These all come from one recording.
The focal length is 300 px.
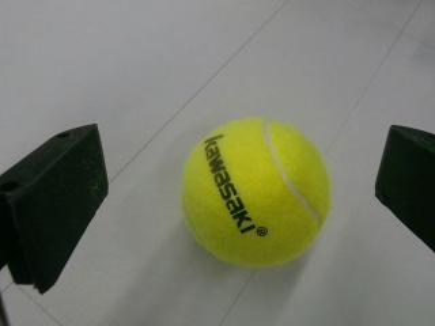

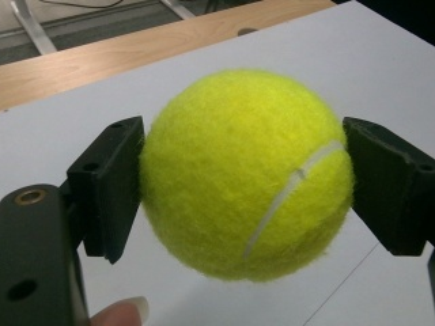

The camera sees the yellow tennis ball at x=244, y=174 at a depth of 7.8 centimetres.
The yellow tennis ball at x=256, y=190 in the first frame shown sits 10.5 centimetres from the camera.
